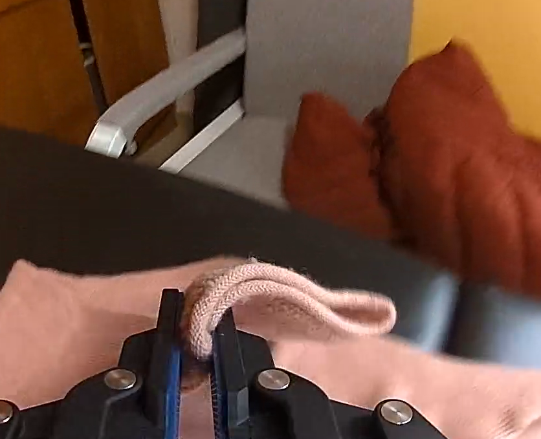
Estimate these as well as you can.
depth at point (342,303):
15.0 cm
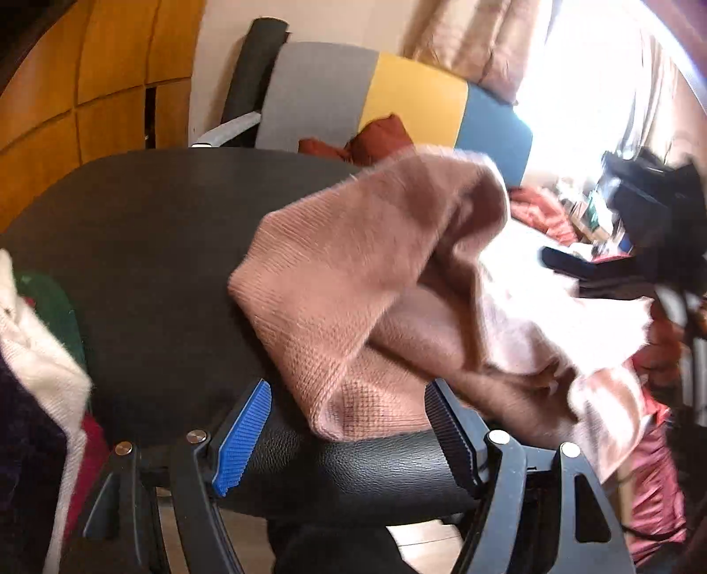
depth at point (145,408):
13.6 cm
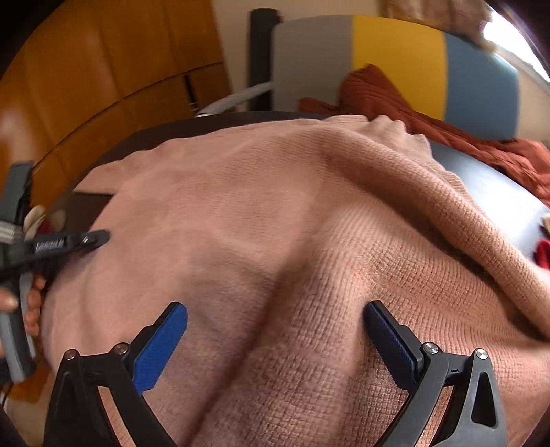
depth at point (439,153):
23.8 cm
